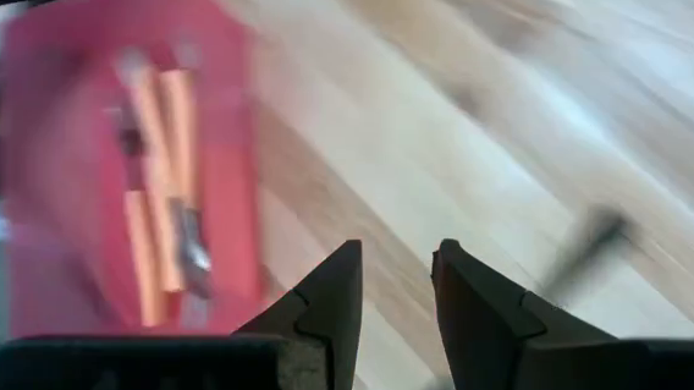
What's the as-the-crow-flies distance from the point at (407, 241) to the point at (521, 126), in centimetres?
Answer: Going straight from the point at (407, 241) to the point at (521, 126) covers 10.2 cm.
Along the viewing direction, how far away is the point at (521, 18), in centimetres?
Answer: The distance from the camera to the point at (521, 18) is 23.5 cm.
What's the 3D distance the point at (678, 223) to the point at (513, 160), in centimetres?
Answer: The real-world distance between the point at (678, 223) and the point at (513, 160) is approximately 9.1 cm.
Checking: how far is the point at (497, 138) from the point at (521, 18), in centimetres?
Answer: The real-world distance between the point at (497, 138) and the point at (521, 18) is approximately 7.4 cm.
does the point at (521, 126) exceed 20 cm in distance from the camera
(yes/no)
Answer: Yes.
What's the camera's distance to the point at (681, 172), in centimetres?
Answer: The point at (681, 172) appears at a camera distance of 20.4 cm.
